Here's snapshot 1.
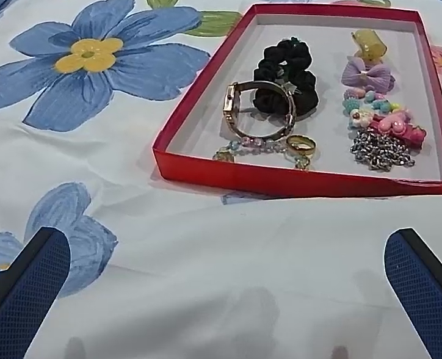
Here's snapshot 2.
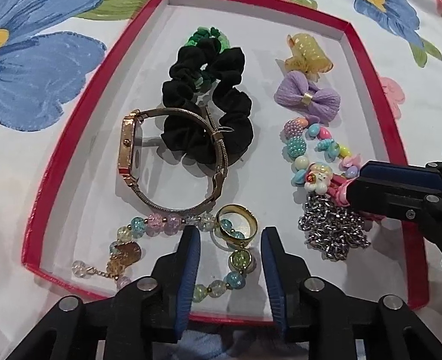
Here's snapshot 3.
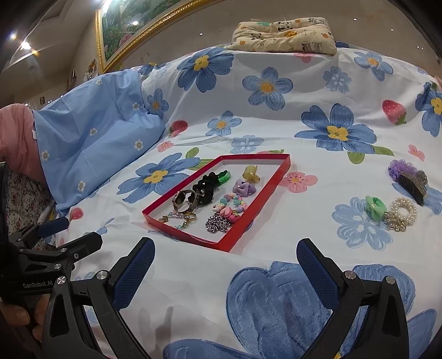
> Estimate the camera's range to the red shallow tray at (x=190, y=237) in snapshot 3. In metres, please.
0.216m
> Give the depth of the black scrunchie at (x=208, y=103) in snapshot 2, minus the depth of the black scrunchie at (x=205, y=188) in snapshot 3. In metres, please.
-0.187m
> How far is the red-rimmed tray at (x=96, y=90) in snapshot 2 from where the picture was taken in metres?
0.150m
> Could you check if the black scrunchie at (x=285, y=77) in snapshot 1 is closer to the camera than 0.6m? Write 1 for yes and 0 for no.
1
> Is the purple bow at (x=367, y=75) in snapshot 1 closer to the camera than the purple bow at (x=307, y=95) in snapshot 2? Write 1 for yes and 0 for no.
0
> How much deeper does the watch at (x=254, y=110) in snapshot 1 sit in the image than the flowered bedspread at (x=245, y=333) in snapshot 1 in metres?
0.174m
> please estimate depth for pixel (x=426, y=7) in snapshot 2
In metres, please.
0.377m
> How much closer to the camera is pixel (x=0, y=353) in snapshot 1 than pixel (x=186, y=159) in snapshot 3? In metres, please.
0.487m
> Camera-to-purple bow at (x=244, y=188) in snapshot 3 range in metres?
0.319m
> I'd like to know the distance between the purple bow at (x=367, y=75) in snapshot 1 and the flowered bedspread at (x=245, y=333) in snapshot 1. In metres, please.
0.263m
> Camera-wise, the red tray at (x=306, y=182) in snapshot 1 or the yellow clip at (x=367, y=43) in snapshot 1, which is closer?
the red tray
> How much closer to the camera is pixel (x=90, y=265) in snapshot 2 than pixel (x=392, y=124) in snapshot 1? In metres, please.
0.144m
